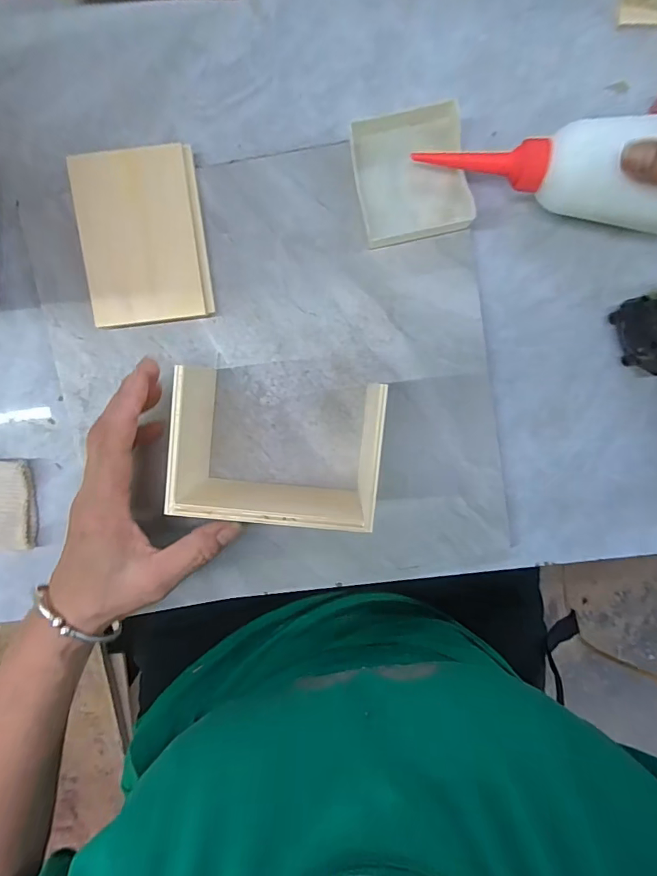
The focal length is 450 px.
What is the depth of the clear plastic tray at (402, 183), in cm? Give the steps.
Edge pixels: (400, 112), (424, 238)
Physical span: about 8.5 cm
Apparent span = sqrt((424 - 400)^2 + (238 - 112)^2) = 128 px
Distance from the camera = focal length * physical span / apparent span = 450 * 8.5 / 128 = 29.9 cm
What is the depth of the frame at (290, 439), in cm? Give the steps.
Edge pixels: (168, 446), (382, 446)
Physical span: about 13.7 cm
Apparent span = 382 - 168 = 214 px
Distance from the camera = focal length * physical span / apparent span = 450 * 13.7 / 214 = 28.8 cm
